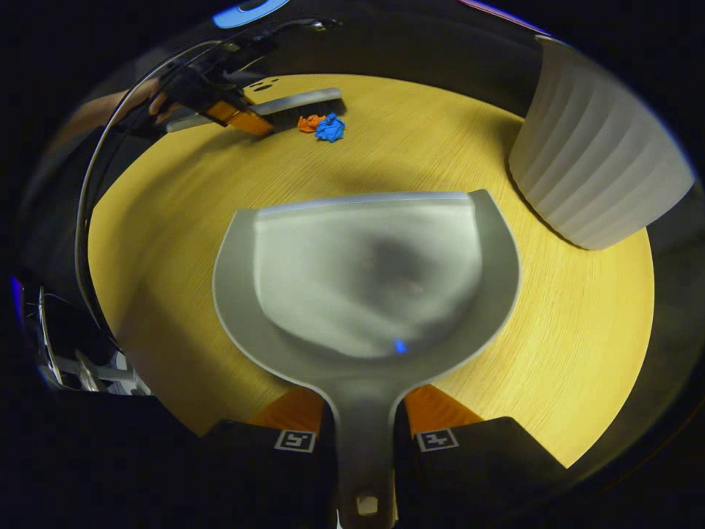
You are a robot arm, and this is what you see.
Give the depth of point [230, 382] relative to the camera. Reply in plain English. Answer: Roughly 160 millimeters.
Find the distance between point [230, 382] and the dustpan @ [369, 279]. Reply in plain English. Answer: About 156 millimeters, straight-line.
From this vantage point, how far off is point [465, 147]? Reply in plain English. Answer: Somewhere near 245 millimeters.
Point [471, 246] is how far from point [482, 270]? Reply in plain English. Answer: Straight line: 23 millimeters.
